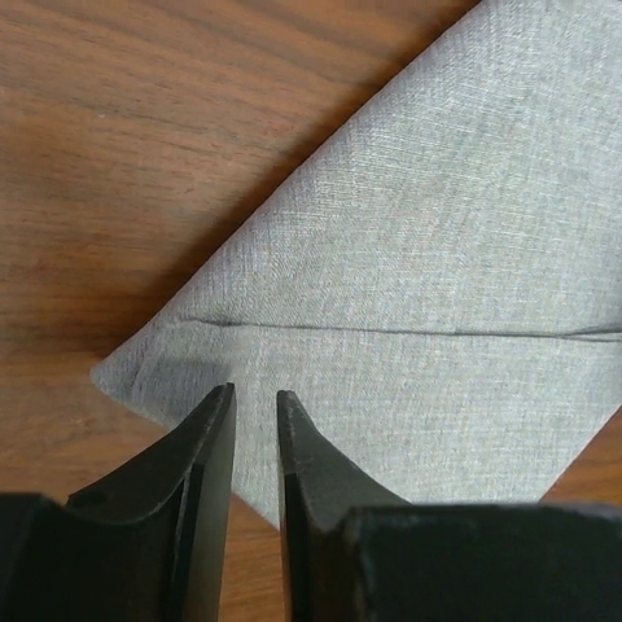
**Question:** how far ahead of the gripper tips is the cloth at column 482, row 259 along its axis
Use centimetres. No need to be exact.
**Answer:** 9 cm.

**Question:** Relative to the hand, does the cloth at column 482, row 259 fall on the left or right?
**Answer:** Right.

